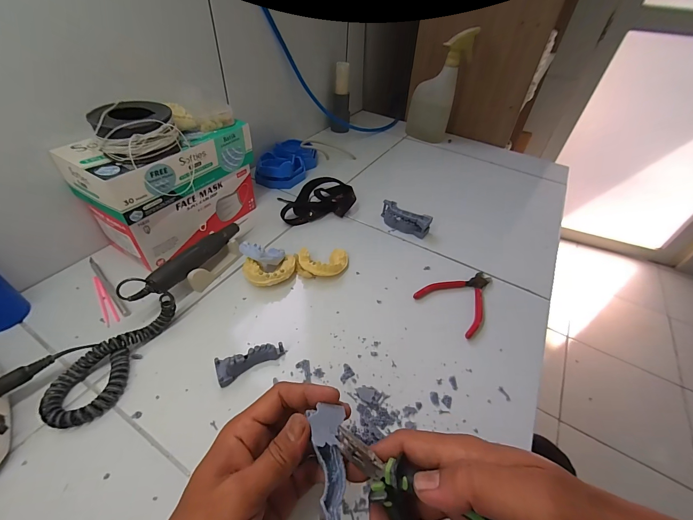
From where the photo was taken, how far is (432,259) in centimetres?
48.0

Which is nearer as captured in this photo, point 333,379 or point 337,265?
point 333,379

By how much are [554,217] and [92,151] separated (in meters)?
0.727

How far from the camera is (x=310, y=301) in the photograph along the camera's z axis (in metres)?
0.407

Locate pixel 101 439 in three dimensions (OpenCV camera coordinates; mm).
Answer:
(-223, 163, 280)

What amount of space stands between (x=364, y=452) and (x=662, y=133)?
1.725 metres

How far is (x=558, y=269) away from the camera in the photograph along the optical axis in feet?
5.916

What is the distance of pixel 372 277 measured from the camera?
1.456ft

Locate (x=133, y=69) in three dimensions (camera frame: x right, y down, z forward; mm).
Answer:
(-329, -295, 477)

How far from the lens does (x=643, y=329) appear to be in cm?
126.9

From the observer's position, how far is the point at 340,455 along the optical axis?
0.223 metres

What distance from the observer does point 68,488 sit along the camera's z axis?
10.03 inches

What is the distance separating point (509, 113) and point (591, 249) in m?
1.302

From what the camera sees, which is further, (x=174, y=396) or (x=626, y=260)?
(x=626, y=260)

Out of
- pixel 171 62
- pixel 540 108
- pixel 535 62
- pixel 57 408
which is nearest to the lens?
pixel 57 408

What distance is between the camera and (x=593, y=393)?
111.0cm

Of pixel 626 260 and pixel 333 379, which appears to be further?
pixel 626 260

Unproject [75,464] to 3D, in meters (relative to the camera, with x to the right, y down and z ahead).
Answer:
(-0.234, 0.176, 0.266)

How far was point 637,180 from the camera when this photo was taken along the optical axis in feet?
4.484

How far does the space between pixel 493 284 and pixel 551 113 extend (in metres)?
1.246

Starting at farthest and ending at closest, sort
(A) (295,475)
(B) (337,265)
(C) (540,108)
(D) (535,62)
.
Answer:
(C) (540,108) → (D) (535,62) → (B) (337,265) → (A) (295,475)

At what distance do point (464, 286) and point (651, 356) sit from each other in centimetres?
136.8

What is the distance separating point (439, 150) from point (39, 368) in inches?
31.51
